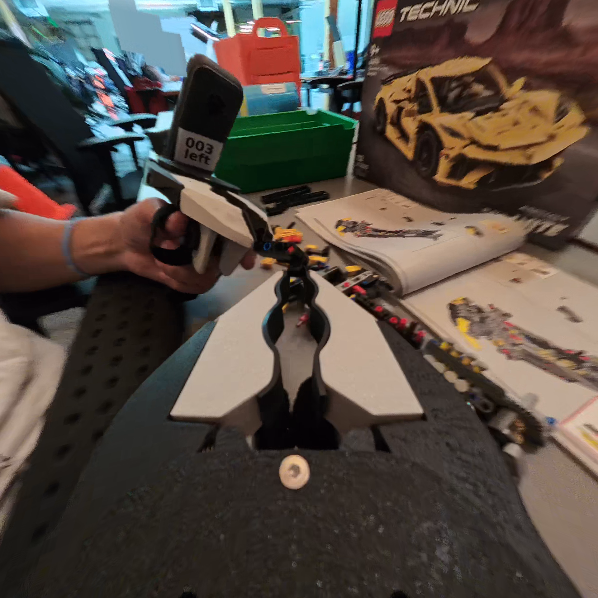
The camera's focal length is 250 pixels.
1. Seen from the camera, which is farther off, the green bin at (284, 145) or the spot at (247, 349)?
Measured from the camera, the farther of the green bin at (284, 145) and the spot at (247, 349) is the green bin at (284, 145).
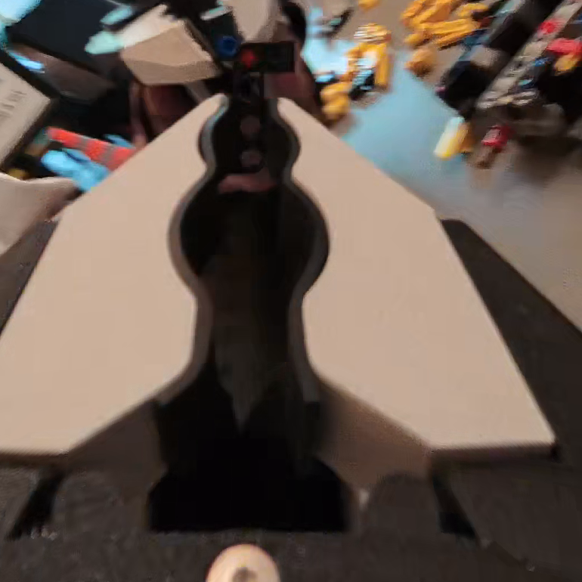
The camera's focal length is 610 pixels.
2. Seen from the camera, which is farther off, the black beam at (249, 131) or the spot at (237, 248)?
Measured from the camera, the farther of the black beam at (249, 131) and the spot at (237, 248) is the spot at (237, 248).
